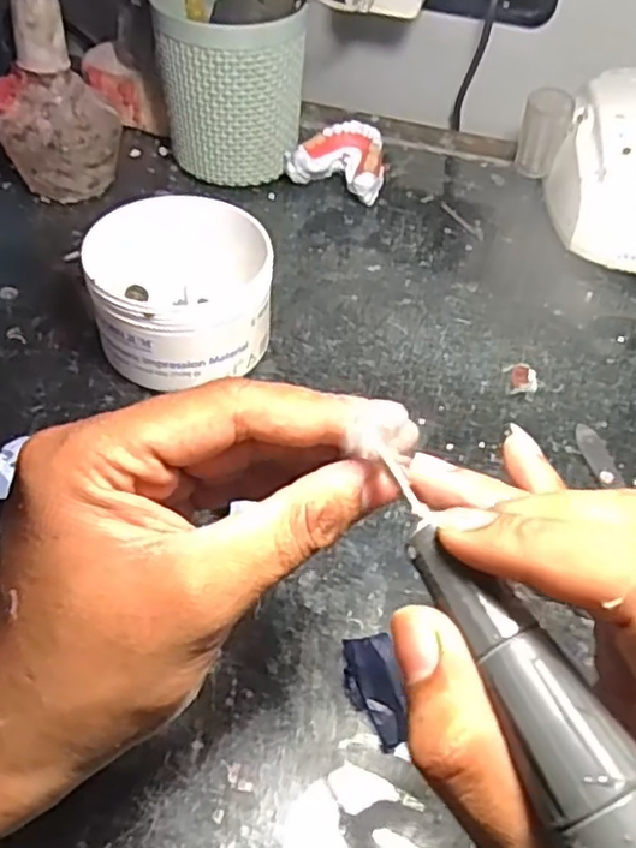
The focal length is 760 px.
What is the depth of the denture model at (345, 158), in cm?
52.5
